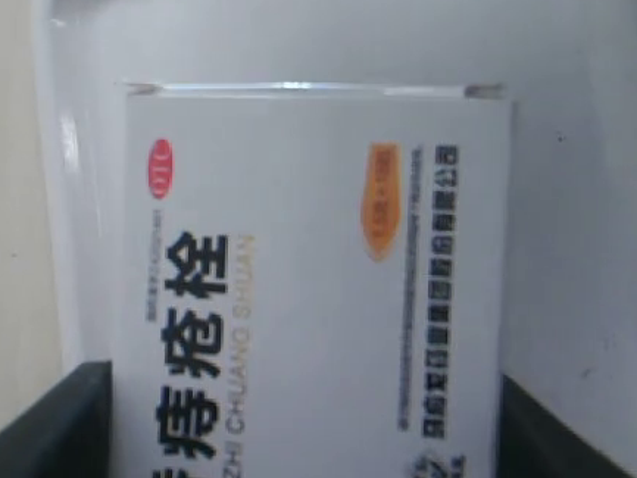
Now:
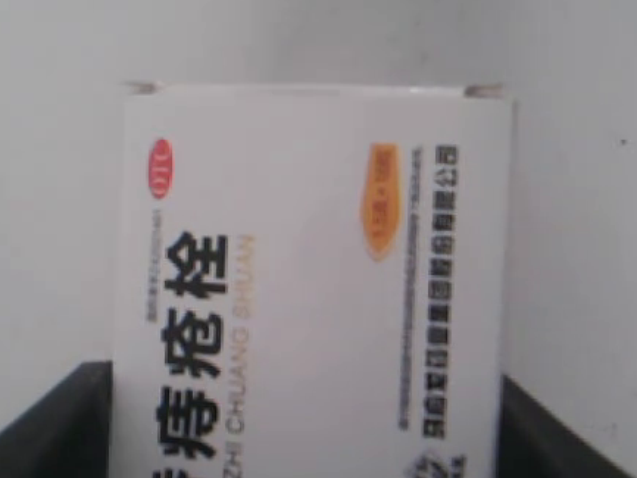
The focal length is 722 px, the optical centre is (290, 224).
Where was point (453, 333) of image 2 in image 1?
moved
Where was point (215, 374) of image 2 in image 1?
moved
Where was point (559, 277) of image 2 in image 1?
[551, 241]
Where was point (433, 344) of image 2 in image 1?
moved
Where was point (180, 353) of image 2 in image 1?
moved
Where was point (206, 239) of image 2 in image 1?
moved
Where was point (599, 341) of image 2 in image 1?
[591, 280]
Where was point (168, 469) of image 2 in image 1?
moved
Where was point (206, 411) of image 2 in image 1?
moved
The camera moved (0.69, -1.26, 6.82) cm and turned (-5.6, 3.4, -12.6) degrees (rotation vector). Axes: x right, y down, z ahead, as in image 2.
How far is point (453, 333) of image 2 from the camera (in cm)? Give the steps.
In image 1: it moved, so can't triangulate
Depth by eye ≈ 10.2 cm
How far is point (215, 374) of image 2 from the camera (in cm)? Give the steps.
In image 1: it moved, so can't triangulate
Depth by eye ≈ 10.9 cm
